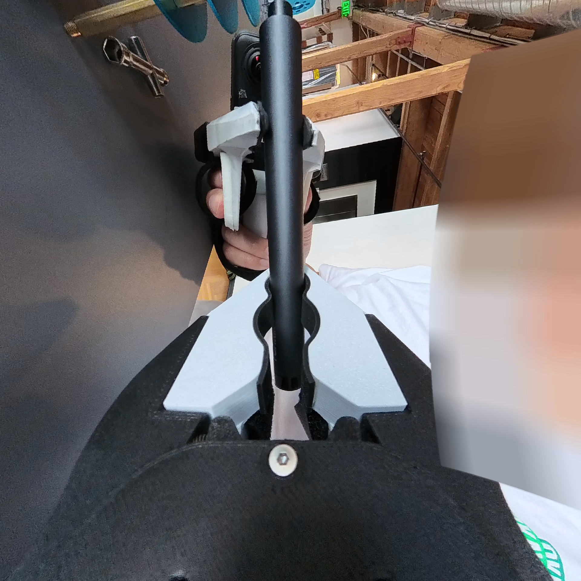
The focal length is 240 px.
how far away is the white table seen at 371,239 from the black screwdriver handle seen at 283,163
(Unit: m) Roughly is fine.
My estimate is 3.21 metres.
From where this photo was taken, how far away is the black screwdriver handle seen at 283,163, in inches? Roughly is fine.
About 4 inches.
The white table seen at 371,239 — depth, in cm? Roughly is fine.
The camera is 308 centimetres from the white table seen at 371,239.
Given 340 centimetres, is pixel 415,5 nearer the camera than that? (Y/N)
N
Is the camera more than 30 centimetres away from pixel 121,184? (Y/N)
N
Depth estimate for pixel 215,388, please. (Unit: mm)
The depth is 69 millimetres.
